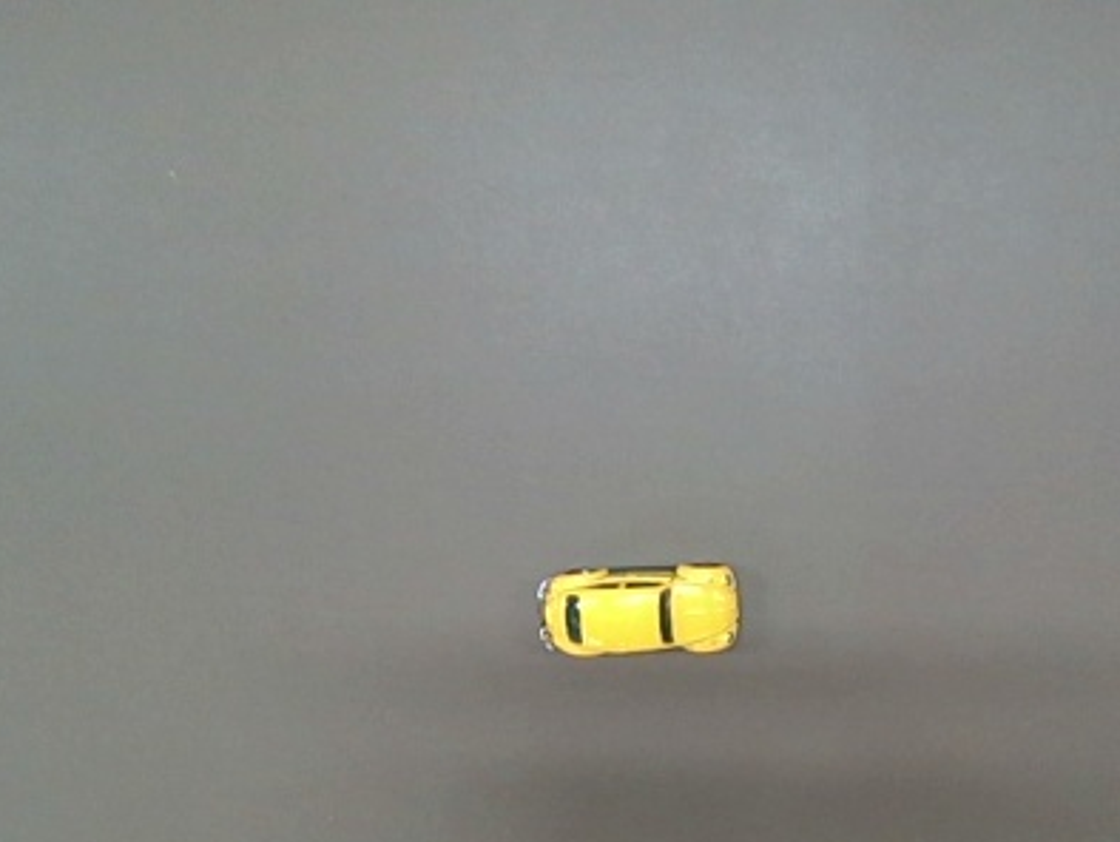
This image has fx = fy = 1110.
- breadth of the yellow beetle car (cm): 4.5
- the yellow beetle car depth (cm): 58.2
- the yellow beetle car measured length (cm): 10.6
